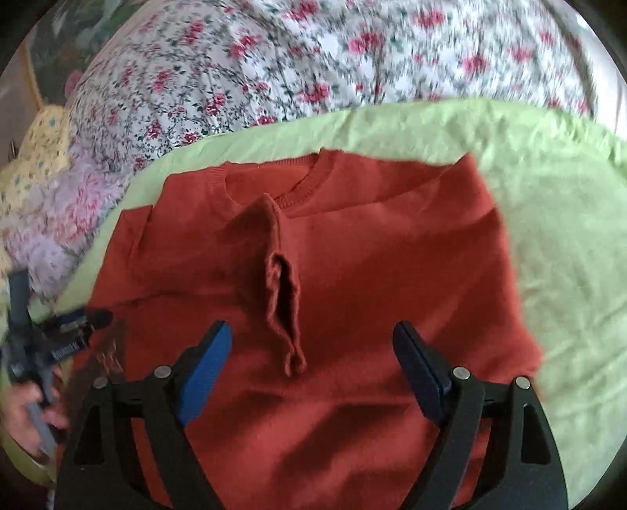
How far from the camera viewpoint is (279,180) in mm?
278

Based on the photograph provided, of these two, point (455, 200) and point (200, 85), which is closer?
point (455, 200)

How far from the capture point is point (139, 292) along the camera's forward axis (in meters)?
0.224

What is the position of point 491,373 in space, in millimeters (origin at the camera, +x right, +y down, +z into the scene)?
(96, 60, 91)

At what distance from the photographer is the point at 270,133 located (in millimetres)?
338

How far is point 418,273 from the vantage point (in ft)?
0.519

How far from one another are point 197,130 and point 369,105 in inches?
12.74

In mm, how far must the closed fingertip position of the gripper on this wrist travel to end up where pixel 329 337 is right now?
33

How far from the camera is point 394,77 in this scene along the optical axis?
0.259 meters

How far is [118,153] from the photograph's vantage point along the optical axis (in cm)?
42.3

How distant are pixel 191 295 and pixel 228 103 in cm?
32.7

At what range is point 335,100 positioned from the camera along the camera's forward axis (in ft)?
1.017

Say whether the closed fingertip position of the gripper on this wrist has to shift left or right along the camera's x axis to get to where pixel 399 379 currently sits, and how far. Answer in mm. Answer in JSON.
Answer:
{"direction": "right", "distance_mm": 51}

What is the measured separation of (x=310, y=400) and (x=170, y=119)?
51.4 cm

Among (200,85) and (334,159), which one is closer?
(334,159)

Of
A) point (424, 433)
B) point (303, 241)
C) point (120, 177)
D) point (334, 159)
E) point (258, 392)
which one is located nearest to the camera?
point (424, 433)

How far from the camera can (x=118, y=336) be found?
0.669 feet

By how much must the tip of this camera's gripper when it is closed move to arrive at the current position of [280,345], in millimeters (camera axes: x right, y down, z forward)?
(-23, 22, 30)

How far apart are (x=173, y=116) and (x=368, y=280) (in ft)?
1.535

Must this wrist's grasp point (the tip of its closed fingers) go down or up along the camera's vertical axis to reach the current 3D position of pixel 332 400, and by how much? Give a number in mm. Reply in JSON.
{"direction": "down", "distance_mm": 51}

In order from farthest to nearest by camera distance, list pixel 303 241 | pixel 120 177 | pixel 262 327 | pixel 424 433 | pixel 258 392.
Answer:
pixel 120 177 → pixel 303 241 → pixel 262 327 → pixel 258 392 → pixel 424 433

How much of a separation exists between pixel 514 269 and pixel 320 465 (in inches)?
7.64

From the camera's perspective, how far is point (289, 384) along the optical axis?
0.471 feet

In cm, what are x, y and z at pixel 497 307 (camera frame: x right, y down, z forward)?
(11.0, 2.8, 10.9)

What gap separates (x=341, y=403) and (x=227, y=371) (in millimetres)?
87

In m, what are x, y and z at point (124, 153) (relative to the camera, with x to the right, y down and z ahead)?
(-0.467, -0.266, 0.421)

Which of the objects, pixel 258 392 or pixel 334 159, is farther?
pixel 334 159
